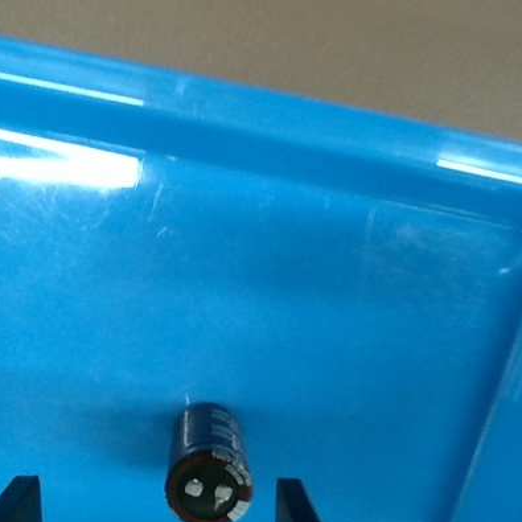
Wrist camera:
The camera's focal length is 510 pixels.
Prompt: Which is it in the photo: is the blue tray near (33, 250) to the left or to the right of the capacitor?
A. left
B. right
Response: A

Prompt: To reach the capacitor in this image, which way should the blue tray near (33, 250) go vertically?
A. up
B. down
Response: B

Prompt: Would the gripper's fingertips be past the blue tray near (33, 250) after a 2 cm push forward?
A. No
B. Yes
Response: A

